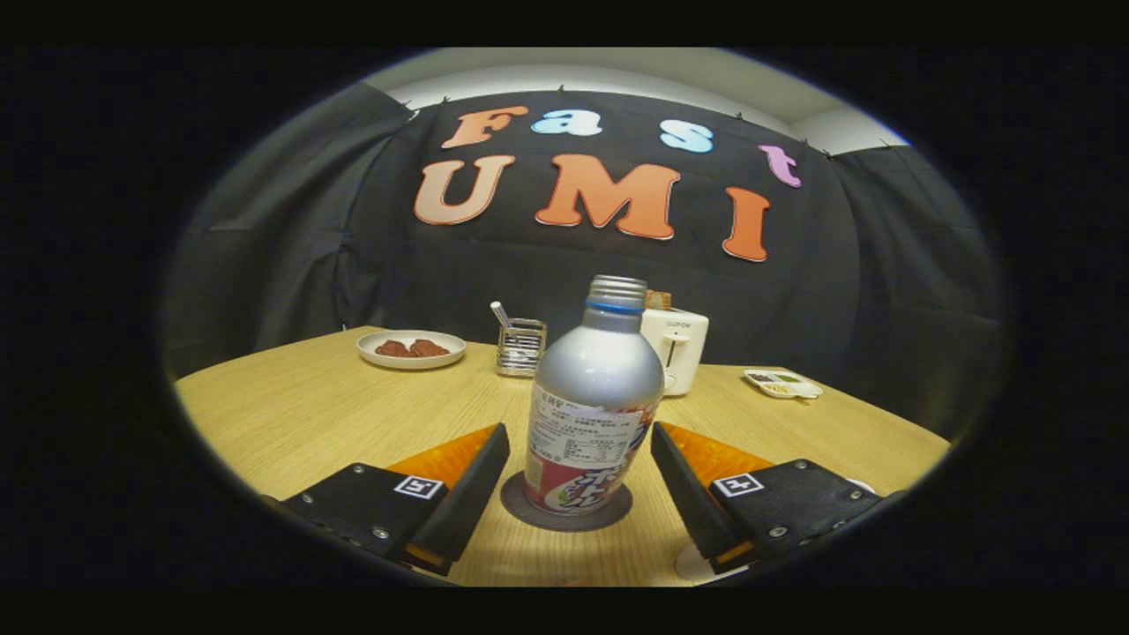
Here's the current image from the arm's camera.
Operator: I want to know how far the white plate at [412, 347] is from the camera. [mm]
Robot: 479 millimeters
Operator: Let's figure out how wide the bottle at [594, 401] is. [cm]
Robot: 6.5 centimeters
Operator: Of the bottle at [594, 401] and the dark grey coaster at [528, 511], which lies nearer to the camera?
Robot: The bottle
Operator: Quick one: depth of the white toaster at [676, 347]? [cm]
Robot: 41.6 centimeters
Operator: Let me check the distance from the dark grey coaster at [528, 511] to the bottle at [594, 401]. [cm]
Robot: 12.3 centimeters
